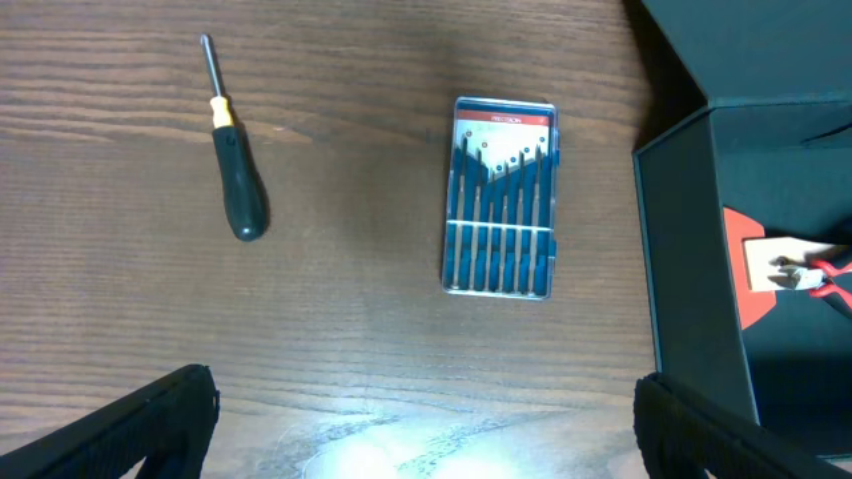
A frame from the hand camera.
What is the remaining forward travel for the fingers to reach the bit case @ (503,155)? Report lengths in inches.

8.7 in

Hey, is the screwdriver @ (241,180) within 7 in of your fingertips right now?

no

Is the bit case @ (503,155) left or right of the gripper, and by how much? Report lengths in inches.

2.0 in right

